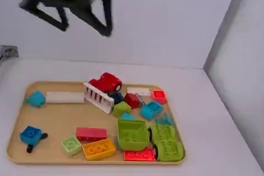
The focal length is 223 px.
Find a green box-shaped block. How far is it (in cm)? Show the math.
Location: (132, 134)
Edges: (118, 135), (147, 135)
Size in pixels = 147 - 118 = 29 px
True size ≈ 6.3 cm
Depth = focal length · true size / size in pixels = 223 · 6.3 / 29 = 48.4 cm
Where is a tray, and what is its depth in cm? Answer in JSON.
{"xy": [55, 162], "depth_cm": 44.2}
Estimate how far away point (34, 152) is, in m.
0.460
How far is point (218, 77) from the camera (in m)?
0.714
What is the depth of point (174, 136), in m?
0.494
